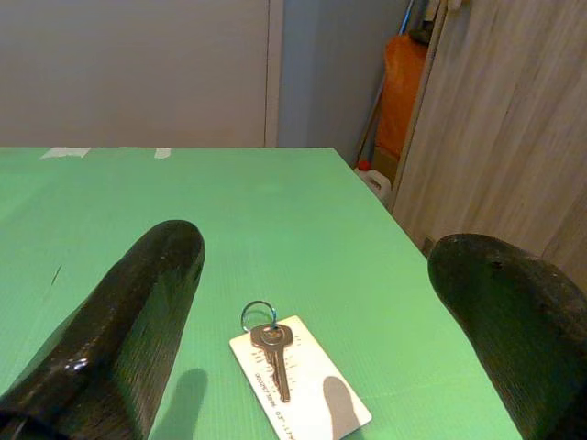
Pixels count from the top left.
the spot at (548,118) camera depth (centimetres):
57.5
d(the spot at (118,109), the white card at (298,379)) (centimetres):
82.3
depth order the spot at (440,75) vs the white card at (298,379) - farther:
spot at (440,75)
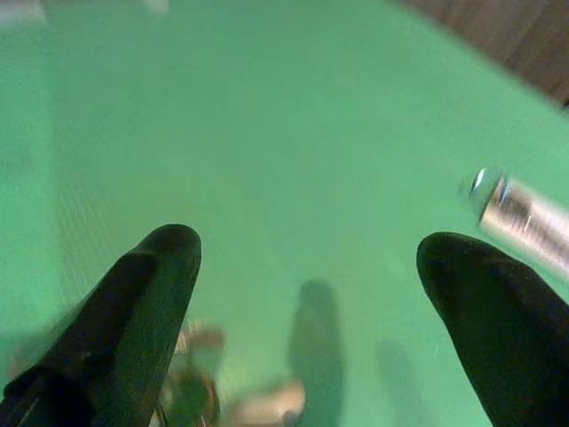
the keys at (200,395) camera depth (centimetres):
13.4
d(the keys at (200,395), the spot at (24,180)) (centimetres):
13.7
depth order the spot at (180,309) vs the spot at (302,347) - farther:
spot at (302,347)
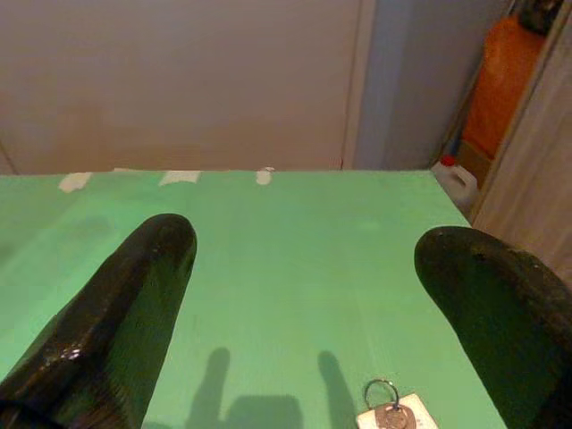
the keys at (391,415) camera depth (centimetres):
23.8
d(the spot at (350,243), the spot at (386,299)) (centimetres):
7.9
depth order the spot at (124,98) vs the spot at (57,188) - farther:
spot at (124,98)
